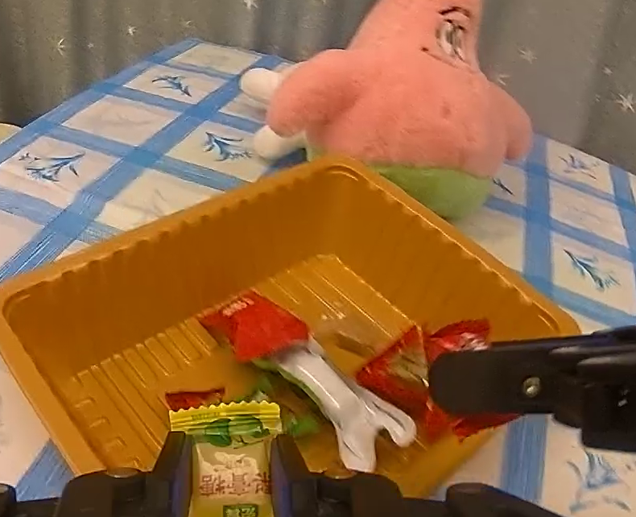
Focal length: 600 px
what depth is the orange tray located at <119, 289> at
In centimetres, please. 32.9
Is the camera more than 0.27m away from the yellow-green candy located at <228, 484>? no
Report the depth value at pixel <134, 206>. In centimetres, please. 45.7
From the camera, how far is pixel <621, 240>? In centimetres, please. 55.8
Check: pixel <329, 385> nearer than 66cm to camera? yes
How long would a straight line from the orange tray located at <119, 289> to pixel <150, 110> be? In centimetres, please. 32.0
